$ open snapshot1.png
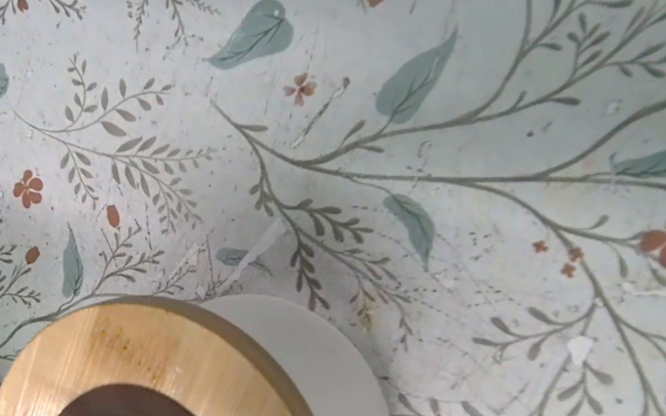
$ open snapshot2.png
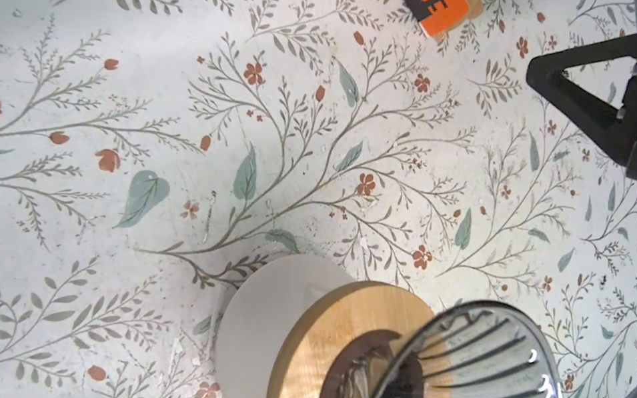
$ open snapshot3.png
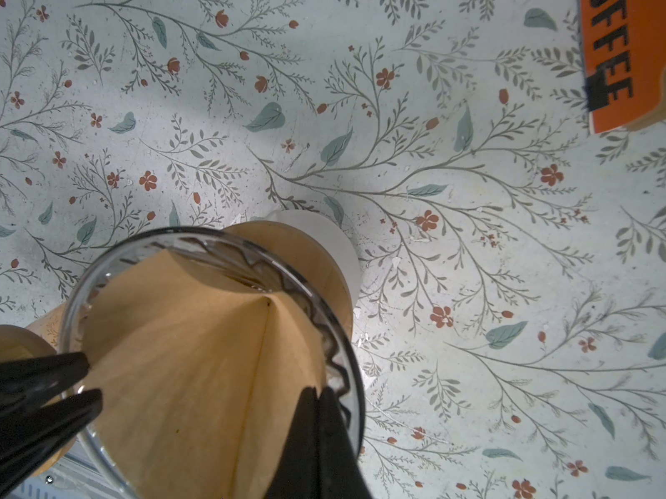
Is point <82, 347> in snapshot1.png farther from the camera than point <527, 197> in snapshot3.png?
No

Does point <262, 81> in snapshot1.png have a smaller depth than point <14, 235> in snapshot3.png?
Yes

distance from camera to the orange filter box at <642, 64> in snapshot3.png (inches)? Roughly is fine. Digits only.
6

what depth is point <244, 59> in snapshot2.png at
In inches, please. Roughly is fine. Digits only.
11

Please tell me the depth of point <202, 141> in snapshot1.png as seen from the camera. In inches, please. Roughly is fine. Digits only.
9

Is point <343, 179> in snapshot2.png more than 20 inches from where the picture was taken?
No

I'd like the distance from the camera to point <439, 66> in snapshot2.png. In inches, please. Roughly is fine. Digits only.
14

